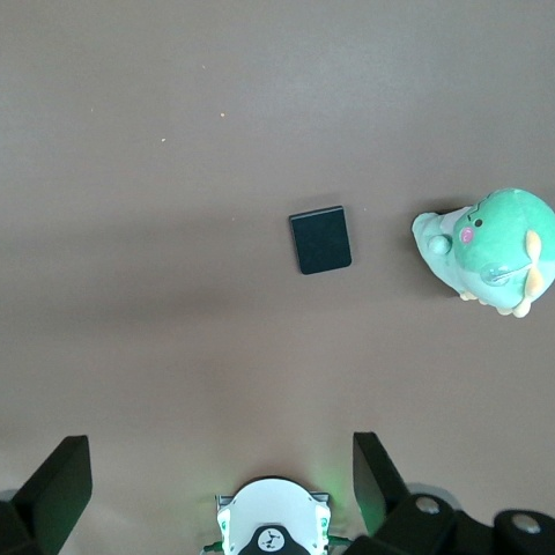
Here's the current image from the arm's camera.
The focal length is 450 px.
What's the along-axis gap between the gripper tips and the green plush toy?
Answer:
~27.8 centimeters.
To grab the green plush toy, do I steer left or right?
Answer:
Right.
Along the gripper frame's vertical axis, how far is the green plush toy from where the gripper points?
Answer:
Up by 5.7 centimeters.
